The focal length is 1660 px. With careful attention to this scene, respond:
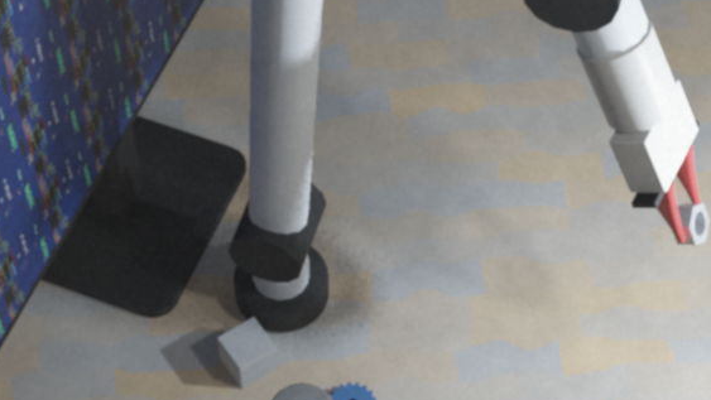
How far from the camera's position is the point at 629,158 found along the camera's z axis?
1294mm

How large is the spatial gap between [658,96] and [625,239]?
18.33 inches

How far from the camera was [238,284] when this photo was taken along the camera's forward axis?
1.642 meters

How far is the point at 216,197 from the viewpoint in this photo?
1.730 metres

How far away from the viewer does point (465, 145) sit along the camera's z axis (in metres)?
1.780

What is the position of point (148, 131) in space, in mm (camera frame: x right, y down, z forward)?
(-221, -73, 1776)

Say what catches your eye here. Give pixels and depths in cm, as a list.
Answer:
- cube [248, 352]: 159.2 cm
- monitor [61, 128]: 145.2 cm

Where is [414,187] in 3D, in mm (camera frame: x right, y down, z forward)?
(63, -13, 1750)

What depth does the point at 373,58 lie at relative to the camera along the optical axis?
6.054 ft

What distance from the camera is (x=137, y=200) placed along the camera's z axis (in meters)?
1.728

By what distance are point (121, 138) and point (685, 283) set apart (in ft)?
1.919

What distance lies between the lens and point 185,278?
167.5cm

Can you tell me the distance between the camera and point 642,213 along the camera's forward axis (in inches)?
68.21
